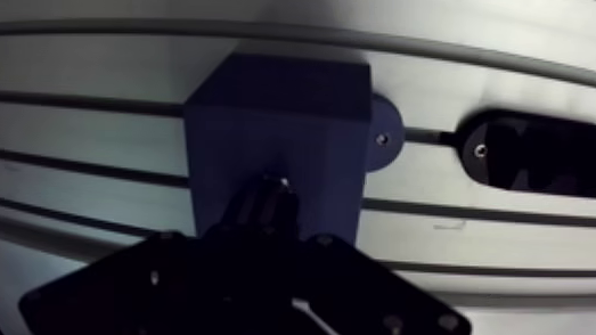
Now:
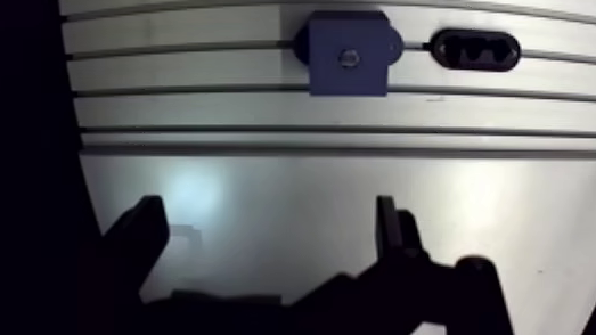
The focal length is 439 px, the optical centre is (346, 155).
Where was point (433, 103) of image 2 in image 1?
[445, 231]
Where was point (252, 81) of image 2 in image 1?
[133, 165]
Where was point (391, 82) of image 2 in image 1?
[371, 196]
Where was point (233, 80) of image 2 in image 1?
[105, 159]
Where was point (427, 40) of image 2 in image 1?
[452, 127]
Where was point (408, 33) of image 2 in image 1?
[417, 111]
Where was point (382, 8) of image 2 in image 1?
[369, 58]
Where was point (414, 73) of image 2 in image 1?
[418, 182]
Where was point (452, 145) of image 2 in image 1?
[466, 289]
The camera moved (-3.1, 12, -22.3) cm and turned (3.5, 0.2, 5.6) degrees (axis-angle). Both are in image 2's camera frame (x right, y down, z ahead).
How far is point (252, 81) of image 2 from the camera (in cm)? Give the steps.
In image 1: (133, 165)
Lens distortion: too large to triangulate
Depth by eye: about 48.2 cm
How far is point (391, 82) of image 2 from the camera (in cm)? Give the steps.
In image 1: (371, 196)
Lens distortion: small
With the camera's turn undone = (371, 196) rotated by (-3.5, -0.2, -5.6) degrees = (375, 221)
Parallax in y = 221 - 82 = 139 px
Pixels from centre = 221 - 155 = 66 px
Depth = (focal length * move down - pixels from centre * move ahead) / parallax = (439 * 12 - 66 * (-22.3)) / 139 = (5268 - (-1471.8)) / 139 = 6739.8 / 139 = 48.5 cm
